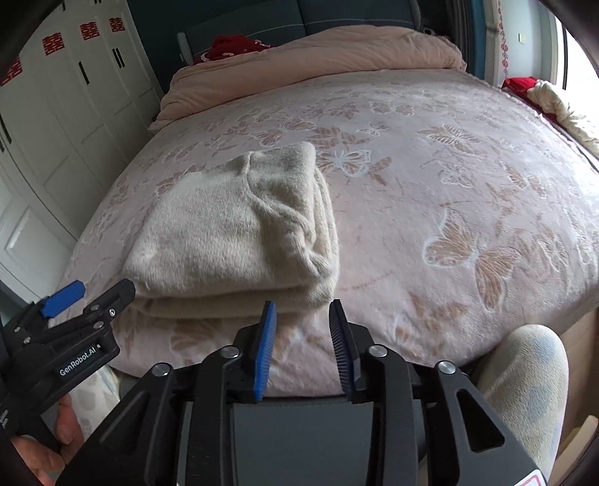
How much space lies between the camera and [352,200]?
29.5cm

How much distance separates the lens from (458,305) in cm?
18.7

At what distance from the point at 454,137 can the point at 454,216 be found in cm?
25.7

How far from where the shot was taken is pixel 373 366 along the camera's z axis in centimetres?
7.5

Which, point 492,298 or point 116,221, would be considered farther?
point 116,221

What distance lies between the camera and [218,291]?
19.7 cm

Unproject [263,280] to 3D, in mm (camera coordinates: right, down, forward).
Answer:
(-32, 24, 188)

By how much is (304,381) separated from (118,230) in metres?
0.506

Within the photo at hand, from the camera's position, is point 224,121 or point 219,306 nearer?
point 219,306

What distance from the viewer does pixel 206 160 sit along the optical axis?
48.0 centimetres

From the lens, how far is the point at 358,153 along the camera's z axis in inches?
14.31

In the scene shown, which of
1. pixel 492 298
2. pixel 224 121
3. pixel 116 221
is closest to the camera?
pixel 492 298

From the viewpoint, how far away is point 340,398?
7.10 inches

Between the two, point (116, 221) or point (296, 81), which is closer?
point (116, 221)

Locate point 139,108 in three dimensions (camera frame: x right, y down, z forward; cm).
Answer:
(-132.4, -116.6, 124.2)

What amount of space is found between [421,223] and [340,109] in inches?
16.89

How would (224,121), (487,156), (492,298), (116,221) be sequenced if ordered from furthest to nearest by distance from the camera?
(224,121) → (116,221) → (487,156) → (492,298)

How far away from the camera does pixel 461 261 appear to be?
0.688ft

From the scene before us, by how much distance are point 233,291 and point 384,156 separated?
12.31 inches

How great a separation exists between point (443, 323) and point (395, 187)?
0.634 ft

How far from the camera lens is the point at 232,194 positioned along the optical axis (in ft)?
0.813

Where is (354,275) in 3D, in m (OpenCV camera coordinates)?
(0.052, 0.023, 0.231)

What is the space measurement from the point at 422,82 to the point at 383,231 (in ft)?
2.819
